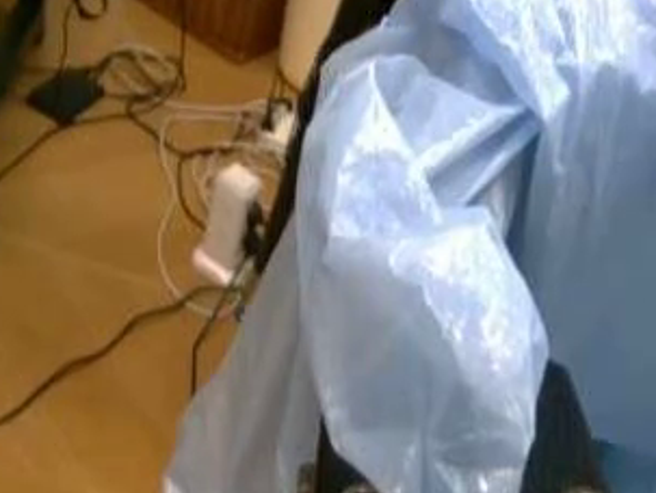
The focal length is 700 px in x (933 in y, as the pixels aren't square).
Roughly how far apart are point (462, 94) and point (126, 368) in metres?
1.129

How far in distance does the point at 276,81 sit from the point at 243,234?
29.45 inches

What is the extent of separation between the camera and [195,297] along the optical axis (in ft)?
4.388

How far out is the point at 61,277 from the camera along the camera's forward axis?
1.258 meters

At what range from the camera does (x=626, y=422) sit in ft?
0.442

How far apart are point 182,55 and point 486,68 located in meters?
1.907

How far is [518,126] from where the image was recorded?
10.9 cm

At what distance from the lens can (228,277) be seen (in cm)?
136.5

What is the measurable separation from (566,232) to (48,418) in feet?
3.481

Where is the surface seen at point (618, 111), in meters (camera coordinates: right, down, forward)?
(0.047, -0.016, 0.112)

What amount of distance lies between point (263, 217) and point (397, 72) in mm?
1274

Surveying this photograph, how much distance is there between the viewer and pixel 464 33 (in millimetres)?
111

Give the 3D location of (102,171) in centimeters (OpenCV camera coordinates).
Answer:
(-45.9, -11.1, 149.6)

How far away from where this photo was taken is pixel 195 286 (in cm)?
136.2

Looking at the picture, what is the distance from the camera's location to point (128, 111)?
1678 millimetres

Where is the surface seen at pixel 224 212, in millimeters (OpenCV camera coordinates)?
(-192, -45, 1353)

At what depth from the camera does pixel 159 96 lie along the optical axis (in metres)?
1.769

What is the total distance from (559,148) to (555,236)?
13 millimetres
